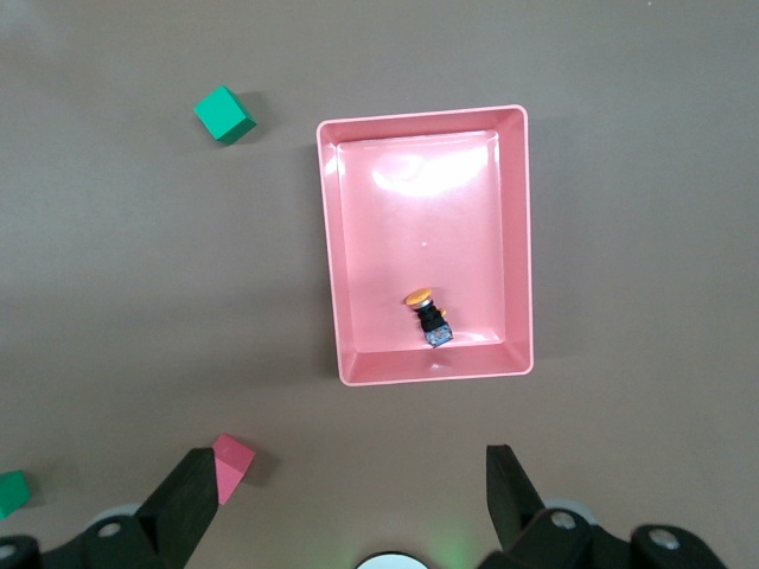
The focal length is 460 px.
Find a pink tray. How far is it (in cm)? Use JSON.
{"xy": [425, 190], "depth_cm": 62.8}
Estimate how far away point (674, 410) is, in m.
0.673
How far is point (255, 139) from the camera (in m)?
0.621
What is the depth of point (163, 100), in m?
0.615
